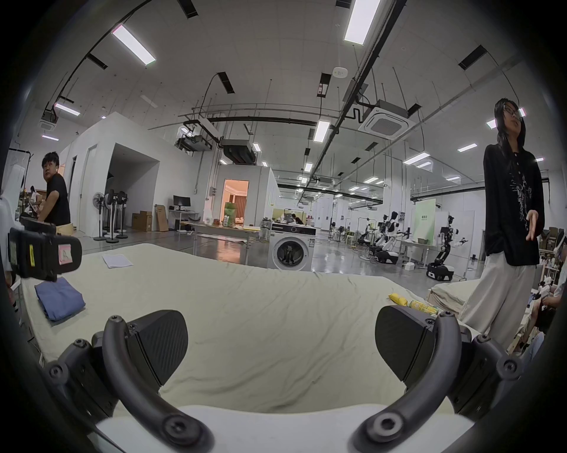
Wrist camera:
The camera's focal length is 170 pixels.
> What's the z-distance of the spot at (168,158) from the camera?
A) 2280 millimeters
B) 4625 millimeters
B)
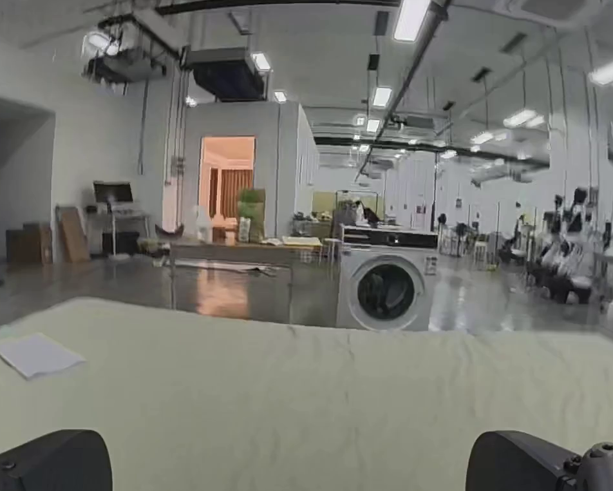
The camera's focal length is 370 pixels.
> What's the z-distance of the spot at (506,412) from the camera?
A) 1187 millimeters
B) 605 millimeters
B)
